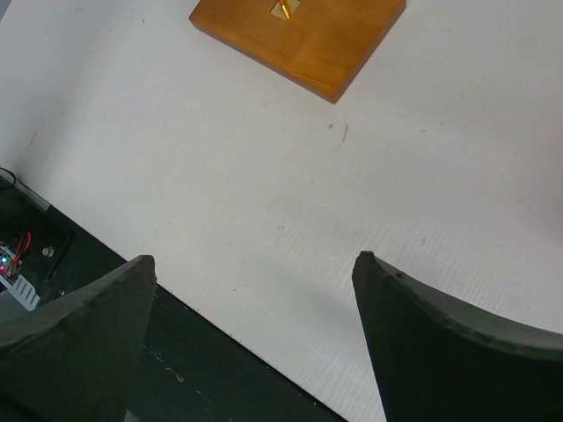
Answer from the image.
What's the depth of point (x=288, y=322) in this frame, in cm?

36.3

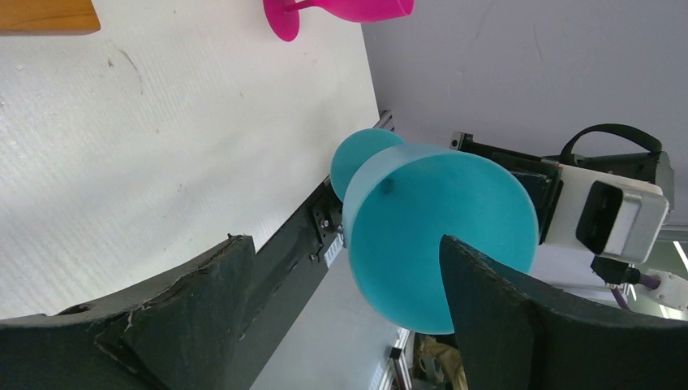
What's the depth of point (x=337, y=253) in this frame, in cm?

60.7

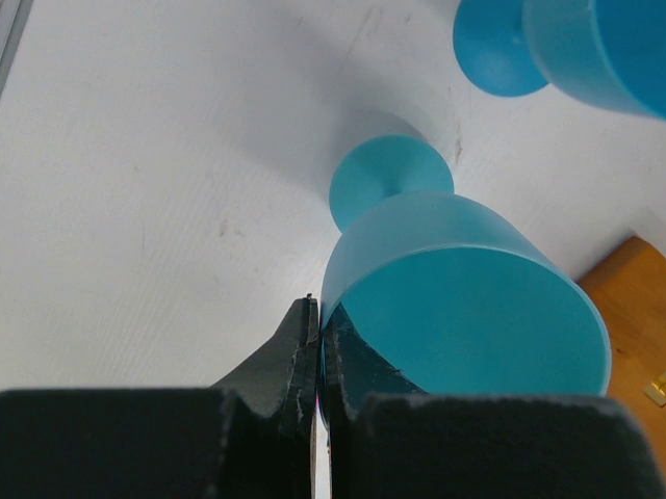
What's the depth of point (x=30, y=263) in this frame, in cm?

32.4

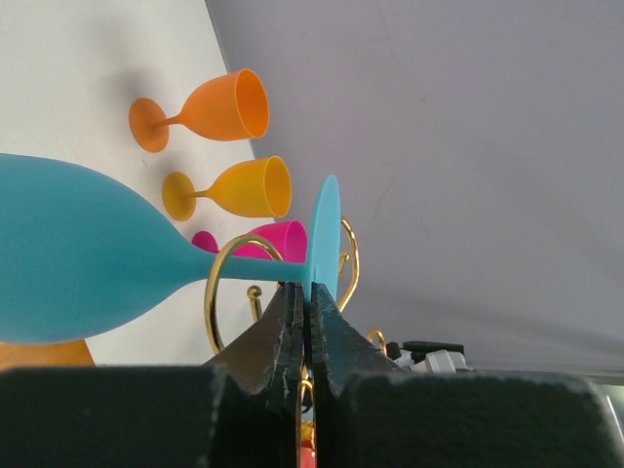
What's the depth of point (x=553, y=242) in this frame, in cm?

83.2

